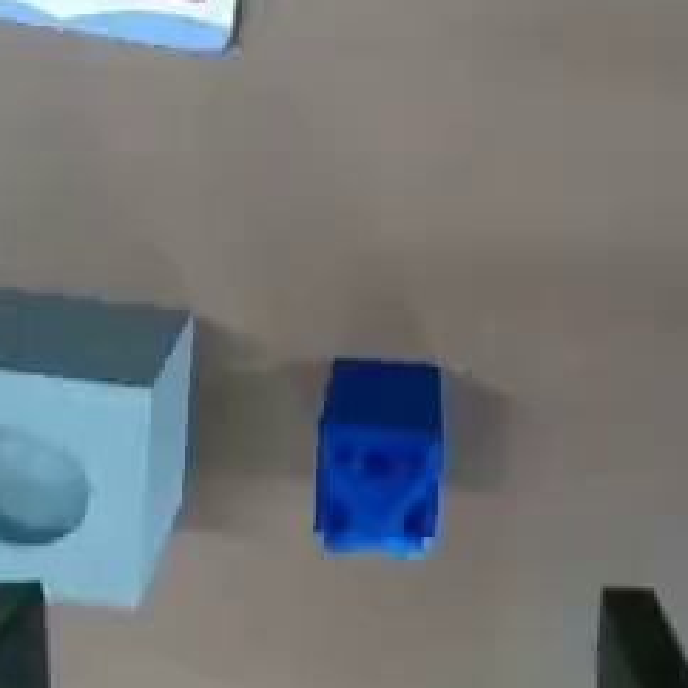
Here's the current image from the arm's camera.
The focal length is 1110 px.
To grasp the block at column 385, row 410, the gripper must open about 1.7 inches.
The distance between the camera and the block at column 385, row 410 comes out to 16.5 inches.
